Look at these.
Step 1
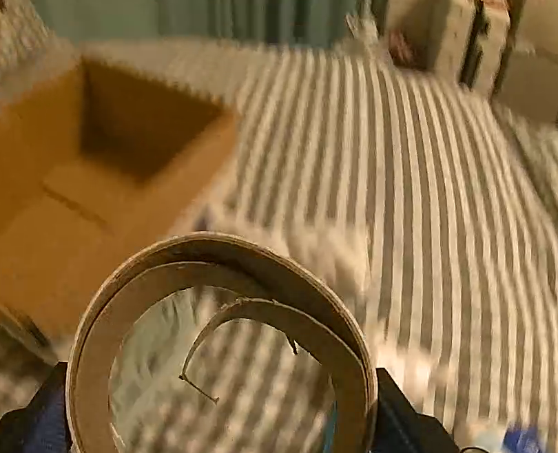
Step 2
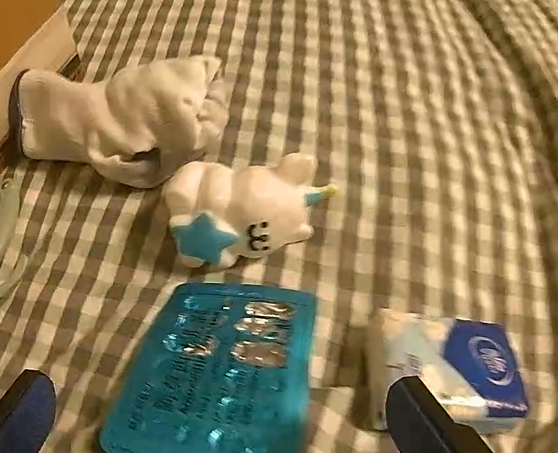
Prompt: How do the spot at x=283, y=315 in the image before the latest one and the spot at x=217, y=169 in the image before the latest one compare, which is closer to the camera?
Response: the spot at x=283, y=315 in the image before the latest one

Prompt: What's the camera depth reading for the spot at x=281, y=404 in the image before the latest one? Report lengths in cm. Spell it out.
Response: twenty-six centimetres

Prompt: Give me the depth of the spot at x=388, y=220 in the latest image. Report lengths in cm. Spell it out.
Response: twenty-one centimetres

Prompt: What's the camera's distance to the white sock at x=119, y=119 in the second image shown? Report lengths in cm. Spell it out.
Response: twenty centimetres

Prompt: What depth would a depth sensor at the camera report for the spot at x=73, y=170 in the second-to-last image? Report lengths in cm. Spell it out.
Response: thirty-nine centimetres

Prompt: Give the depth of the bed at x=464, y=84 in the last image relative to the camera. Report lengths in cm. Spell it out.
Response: twenty-seven centimetres

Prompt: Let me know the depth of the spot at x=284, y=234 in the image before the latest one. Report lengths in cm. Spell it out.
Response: thirty centimetres

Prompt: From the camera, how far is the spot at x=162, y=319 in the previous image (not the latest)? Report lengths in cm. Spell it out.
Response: thirty centimetres

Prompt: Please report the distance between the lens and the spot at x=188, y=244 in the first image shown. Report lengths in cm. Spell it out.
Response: twelve centimetres

